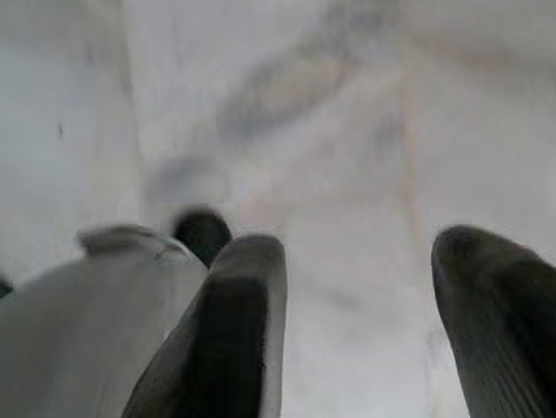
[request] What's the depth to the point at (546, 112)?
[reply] 68.9 cm
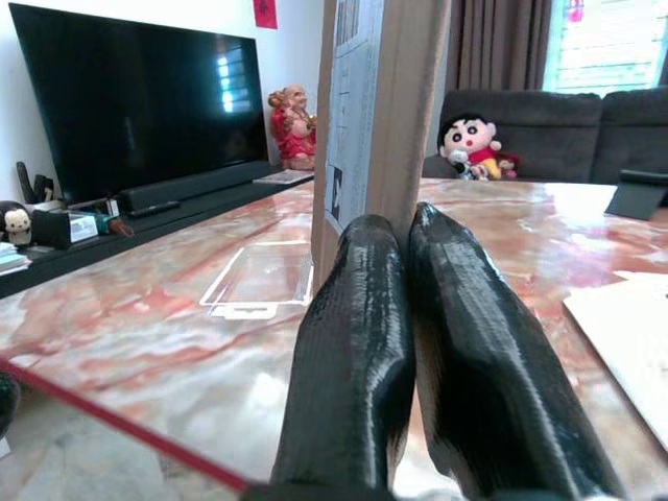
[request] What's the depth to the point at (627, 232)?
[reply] 55.7 cm
